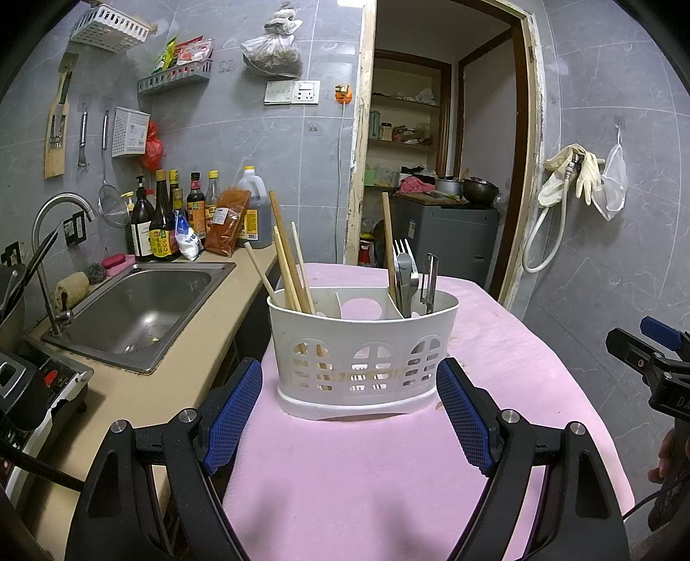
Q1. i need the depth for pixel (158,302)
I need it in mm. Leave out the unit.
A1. 614

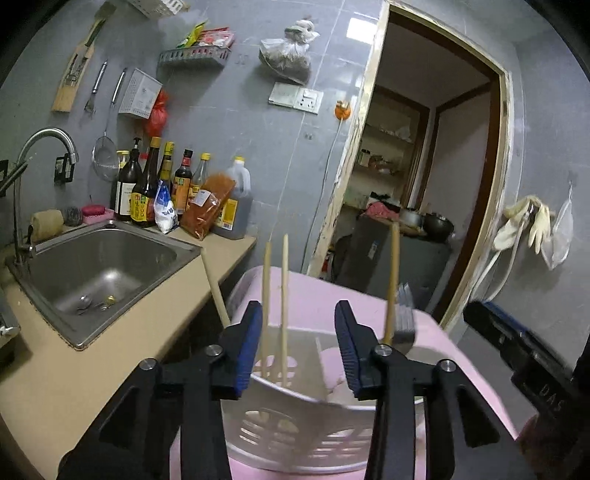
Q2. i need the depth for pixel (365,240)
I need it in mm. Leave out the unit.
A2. 1363

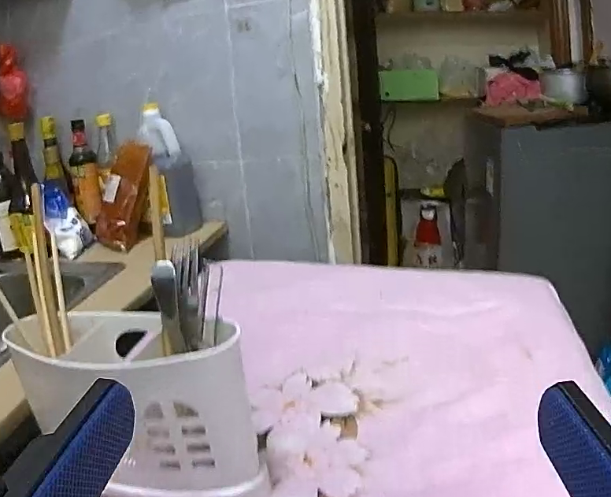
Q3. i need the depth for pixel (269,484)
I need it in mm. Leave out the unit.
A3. 312

